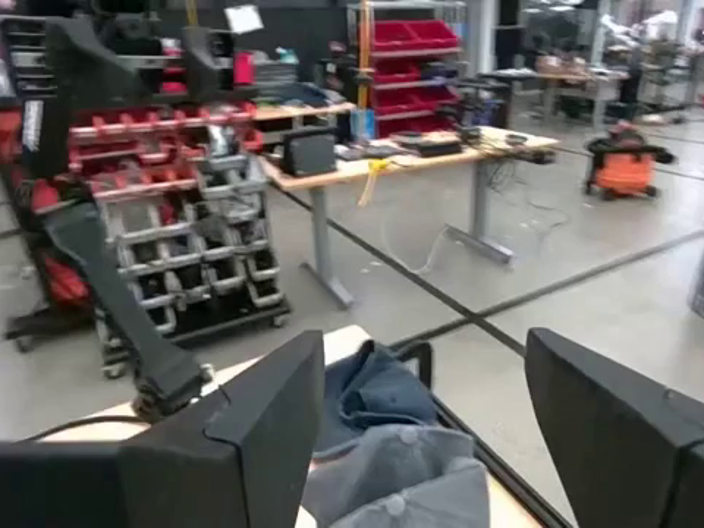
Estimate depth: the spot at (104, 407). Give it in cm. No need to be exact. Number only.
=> 205
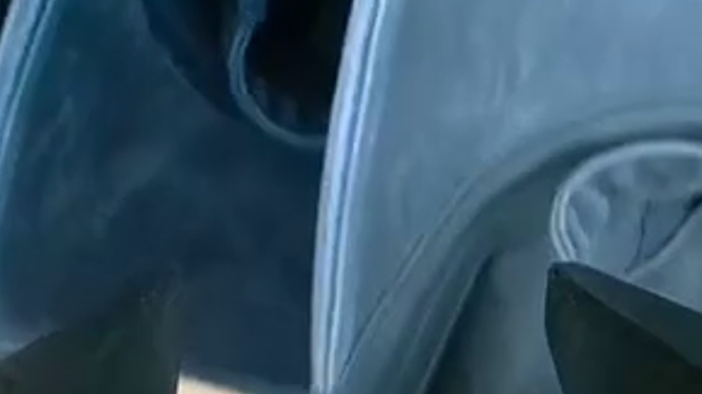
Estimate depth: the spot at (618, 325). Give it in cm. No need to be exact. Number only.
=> 9
